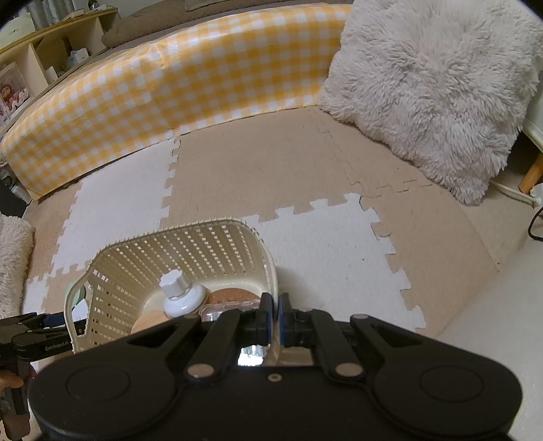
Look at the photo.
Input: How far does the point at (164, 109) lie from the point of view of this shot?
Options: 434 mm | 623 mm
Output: 434 mm
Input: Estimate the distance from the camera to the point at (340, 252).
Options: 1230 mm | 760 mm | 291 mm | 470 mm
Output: 291 mm
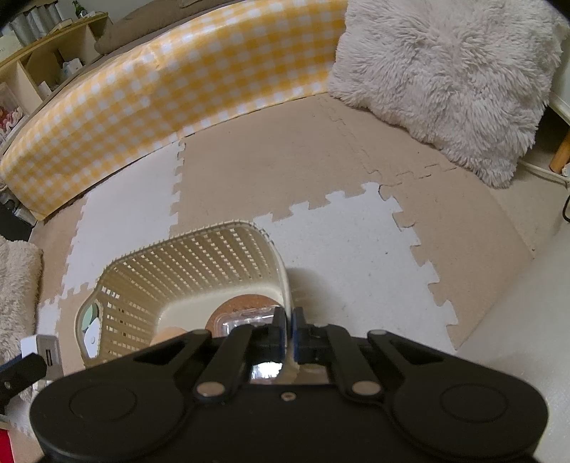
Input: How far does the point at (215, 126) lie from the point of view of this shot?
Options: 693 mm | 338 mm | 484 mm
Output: 484 mm
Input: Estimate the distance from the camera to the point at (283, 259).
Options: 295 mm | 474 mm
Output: 295 mm
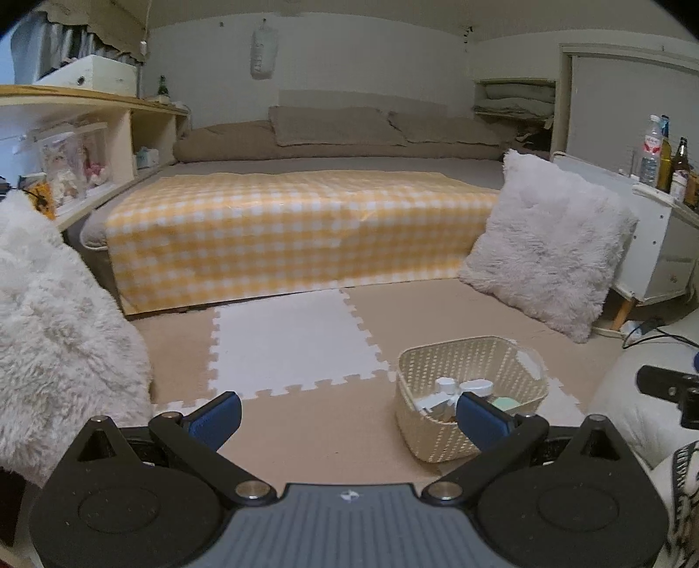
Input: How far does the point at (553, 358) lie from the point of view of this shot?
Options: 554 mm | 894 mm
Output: 554 mm
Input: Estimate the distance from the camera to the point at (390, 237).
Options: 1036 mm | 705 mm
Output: 705 mm
